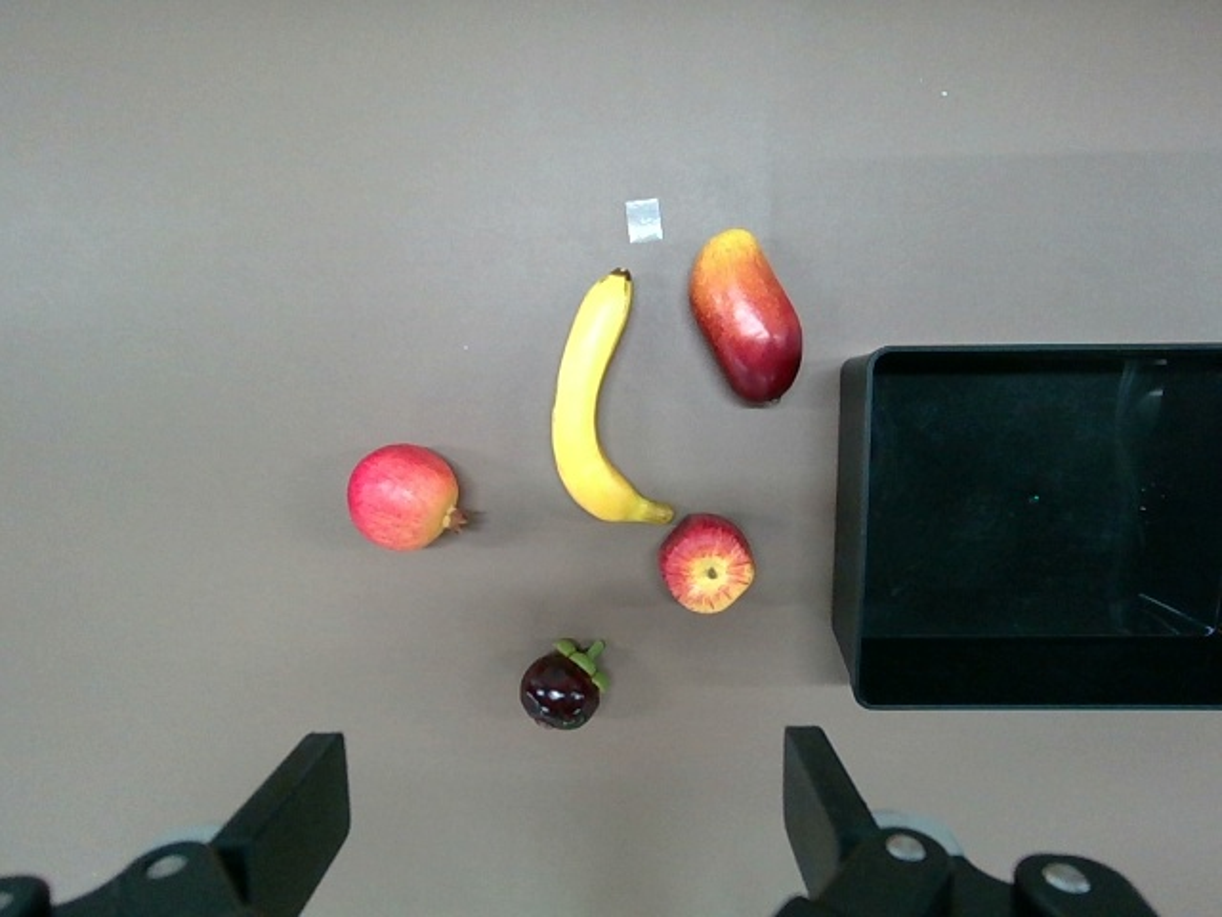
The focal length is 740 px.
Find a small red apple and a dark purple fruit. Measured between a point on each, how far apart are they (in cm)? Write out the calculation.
Small red apple: pixel (707, 562), depth: about 52.3 cm
Dark purple fruit: pixel (562, 682), depth: about 55.4 cm
Gap in the image plane: about 14.1 cm
Depth gap = 55.4 - 52.3 = 3.1 cm
Total distance = sqrt(gap in the image plane^2 + depth gap^2) = sqrt(14.1^2 + 3.1^2) = 14.4 cm
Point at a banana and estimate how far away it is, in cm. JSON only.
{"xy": [592, 478], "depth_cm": 54.3}
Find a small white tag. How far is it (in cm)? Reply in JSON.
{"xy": [642, 211], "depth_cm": 54.1}
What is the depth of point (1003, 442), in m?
0.559
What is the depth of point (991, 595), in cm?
58.0
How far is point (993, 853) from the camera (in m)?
0.620
